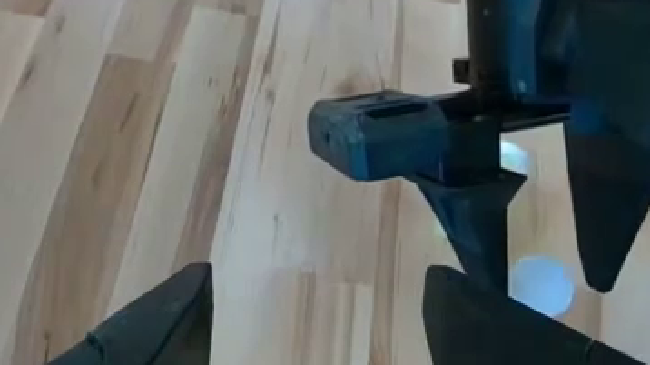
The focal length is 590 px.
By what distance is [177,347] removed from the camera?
0.243 feet

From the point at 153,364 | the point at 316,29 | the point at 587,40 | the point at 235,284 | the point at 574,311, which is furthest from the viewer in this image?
the point at 316,29

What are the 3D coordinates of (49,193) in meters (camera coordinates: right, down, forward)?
(-0.147, 0.006, 0.302)

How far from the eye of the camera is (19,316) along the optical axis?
272 millimetres

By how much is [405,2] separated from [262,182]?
0.553ft

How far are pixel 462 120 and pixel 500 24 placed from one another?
0.03 meters

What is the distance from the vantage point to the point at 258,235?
0.31 meters

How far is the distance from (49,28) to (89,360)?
1.106 feet

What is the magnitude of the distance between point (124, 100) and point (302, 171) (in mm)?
112

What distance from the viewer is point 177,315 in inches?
3.12

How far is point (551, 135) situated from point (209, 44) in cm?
21.7

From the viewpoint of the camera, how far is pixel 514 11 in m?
0.20

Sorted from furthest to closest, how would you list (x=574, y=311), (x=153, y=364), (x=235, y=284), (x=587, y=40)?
(x=574, y=311)
(x=235, y=284)
(x=587, y=40)
(x=153, y=364)

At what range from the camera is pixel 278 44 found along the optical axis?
370mm

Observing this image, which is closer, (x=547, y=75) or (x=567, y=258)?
(x=547, y=75)

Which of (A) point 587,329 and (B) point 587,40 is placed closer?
(B) point 587,40

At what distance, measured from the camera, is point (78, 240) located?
11.55 inches

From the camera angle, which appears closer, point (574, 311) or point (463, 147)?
point (463, 147)

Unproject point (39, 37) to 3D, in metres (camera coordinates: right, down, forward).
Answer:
(-0.174, -0.088, 0.344)

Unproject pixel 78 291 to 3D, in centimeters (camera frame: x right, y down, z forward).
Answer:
(-12.2, 5.4, 28.2)

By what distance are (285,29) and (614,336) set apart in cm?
25.8

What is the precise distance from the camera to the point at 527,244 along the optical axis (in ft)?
1.10

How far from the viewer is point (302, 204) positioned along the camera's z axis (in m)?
0.32
